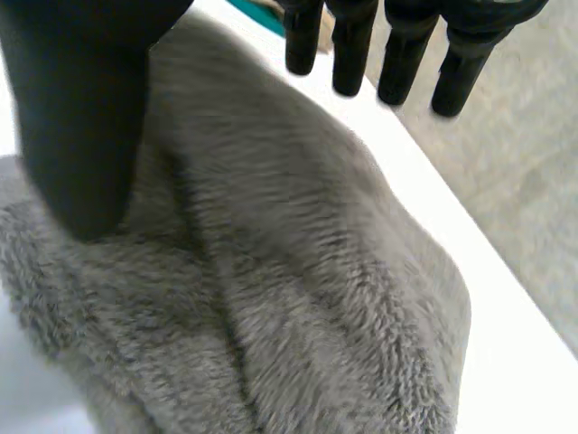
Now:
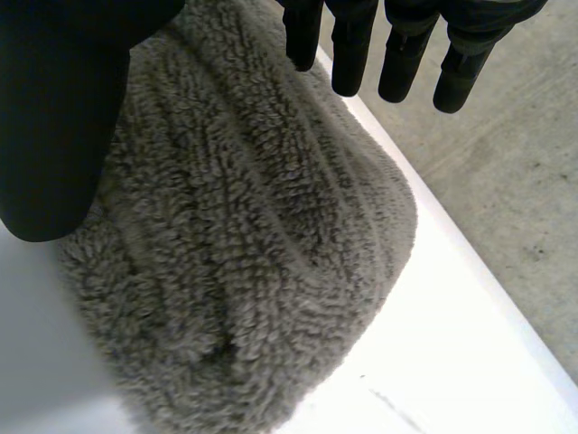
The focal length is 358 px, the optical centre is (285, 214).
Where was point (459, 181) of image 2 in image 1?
[507, 214]
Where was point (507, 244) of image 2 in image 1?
[561, 285]
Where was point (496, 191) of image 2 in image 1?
[549, 227]
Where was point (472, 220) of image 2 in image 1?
[521, 256]
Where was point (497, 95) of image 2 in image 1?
[551, 124]
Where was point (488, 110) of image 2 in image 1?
[540, 141]
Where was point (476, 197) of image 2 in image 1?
[526, 233]
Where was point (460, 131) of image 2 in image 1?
[508, 162]
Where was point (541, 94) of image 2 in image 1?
out of view
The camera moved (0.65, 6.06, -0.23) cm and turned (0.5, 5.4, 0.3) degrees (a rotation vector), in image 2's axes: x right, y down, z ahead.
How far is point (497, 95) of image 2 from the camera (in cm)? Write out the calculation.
Same point in image 1: (551, 124)
Lens distortion: small
Without the rotation = (551, 124) rotated by (-0.5, -5.4, -0.3) degrees = (501, 132)
Disparity in y = 132 − 95 = 37 px
Pixels from centre = 132 − 214 = -82 px
Depth = (focal length × move down − pixels from centre × move ahead) / disparity = (358 × 6.06 − (-82) × (-0.23)) / 37 = (2169.48 − 18.86) / 37 = 2150.62 / 37 = 58.1 cm
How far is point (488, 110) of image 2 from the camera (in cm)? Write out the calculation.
Same point in image 1: (540, 141)
Lens distortion: small
Without the rotation = (540, 141) rotated by (-0.5, -5.4, -0.3) degrees = (491, 147)
Disparity in y = 147 − 110 = 37 px
Pixels from centre = 147 − 214 = -67 px
Depth = (focal length × move down − pixels from centre × move ahead) / disparity = (358 × 6.06 − (-67) × (-0.23)) / 37 = (2169.48 − 15.41) / 37 = 2154.07 / 37 = 58.2 cm
